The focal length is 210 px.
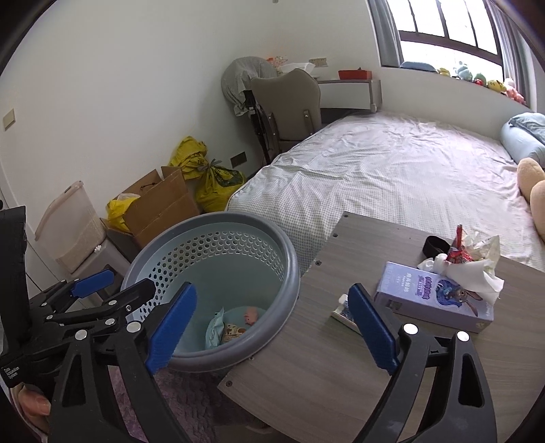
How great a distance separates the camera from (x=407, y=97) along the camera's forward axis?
1126mm

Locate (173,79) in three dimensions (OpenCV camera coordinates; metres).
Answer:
(-0.656, -0.981, 1.009)

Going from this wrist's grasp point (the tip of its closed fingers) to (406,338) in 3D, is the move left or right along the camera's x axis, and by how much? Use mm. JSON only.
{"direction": "right", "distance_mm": 53}

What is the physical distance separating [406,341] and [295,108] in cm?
132.4

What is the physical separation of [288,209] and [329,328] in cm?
37.0

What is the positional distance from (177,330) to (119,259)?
0.981m

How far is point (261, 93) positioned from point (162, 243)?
1213 millimetres

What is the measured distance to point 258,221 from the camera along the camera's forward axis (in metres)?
0.329

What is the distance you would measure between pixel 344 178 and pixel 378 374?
1.807 ft

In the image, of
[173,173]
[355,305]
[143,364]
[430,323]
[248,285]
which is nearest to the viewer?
[143,364]

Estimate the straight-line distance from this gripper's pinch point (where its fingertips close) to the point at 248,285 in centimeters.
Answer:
32.4

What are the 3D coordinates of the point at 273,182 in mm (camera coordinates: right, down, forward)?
(3, -146, 651)

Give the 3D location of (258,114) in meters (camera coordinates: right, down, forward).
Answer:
(-0.102, -0.826, 1.356)

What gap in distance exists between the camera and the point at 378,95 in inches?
45.44

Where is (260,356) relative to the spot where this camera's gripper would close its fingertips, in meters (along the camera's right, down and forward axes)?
(-0.014, 0.096, 0.059)

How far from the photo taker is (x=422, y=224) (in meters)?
0.392

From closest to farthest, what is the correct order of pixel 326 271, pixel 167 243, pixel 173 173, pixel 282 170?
pixel 326 271 → pixel 167 243 → pixel 282 170 → pixel 173 173

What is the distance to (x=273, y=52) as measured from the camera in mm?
1469

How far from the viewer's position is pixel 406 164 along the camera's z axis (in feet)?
2.007

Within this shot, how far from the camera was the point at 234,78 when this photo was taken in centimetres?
118.3

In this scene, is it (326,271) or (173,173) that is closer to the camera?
(326,271)

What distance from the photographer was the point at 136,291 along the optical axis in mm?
136

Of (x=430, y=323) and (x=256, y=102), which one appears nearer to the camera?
(x=430, y=323)

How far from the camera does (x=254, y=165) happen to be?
1843 millimetres

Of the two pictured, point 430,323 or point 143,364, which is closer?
point 143,364

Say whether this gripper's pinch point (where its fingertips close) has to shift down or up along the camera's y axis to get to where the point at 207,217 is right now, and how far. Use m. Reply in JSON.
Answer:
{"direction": "up", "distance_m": 0.056}

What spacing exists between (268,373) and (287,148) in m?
1.420
